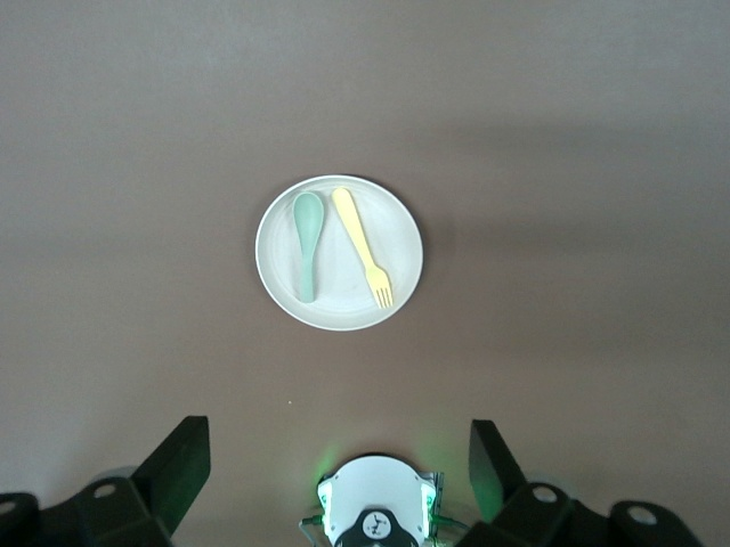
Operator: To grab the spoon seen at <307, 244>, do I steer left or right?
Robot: left
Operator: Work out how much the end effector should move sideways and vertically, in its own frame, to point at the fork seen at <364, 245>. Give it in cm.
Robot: right: 0.5 cm, up: 6.9 cm
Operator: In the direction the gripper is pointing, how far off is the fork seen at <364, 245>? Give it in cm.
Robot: 38.0 cm
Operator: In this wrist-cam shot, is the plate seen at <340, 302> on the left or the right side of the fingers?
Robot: left
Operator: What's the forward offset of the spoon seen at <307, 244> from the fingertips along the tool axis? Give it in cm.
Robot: 37.8 cm
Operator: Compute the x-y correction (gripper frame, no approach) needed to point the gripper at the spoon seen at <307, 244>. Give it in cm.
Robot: left: 6.4 cm, up: 7.0 cm
